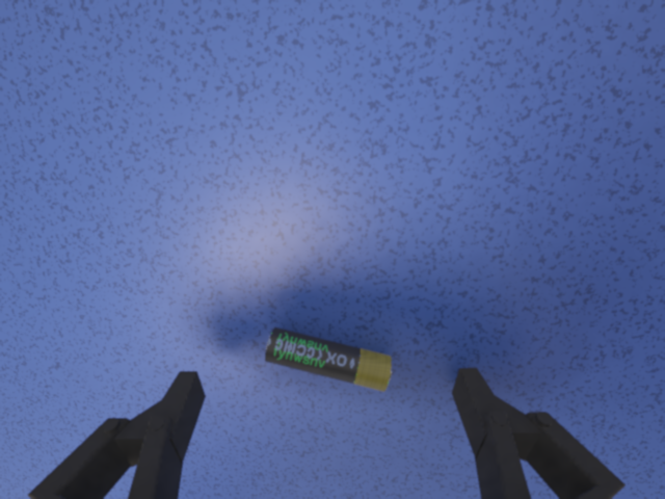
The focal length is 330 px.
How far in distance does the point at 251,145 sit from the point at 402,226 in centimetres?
6.1

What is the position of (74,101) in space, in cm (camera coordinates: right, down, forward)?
(-9.3, -5.3, 11.9)

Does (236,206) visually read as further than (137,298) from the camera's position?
No

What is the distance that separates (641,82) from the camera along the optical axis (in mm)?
96

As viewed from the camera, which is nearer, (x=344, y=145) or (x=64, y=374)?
(x=344, y=145)

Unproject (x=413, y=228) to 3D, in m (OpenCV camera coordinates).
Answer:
(0.029, -0.008, 0.120)

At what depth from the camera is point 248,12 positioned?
4.02 inches

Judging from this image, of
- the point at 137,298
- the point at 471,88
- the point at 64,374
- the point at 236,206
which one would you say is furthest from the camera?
the point at 64,374

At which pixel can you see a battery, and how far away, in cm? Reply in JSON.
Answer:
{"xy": [328, 359], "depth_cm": 13.1}

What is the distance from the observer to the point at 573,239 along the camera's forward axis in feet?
0.375

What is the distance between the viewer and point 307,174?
0.118m

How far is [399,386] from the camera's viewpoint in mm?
147

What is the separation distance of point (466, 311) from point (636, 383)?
7.4 cm

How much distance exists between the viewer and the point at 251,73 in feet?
0.355

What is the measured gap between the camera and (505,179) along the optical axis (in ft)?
0.361

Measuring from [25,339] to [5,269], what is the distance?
0.039 meters

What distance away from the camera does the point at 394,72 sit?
103 millimetres
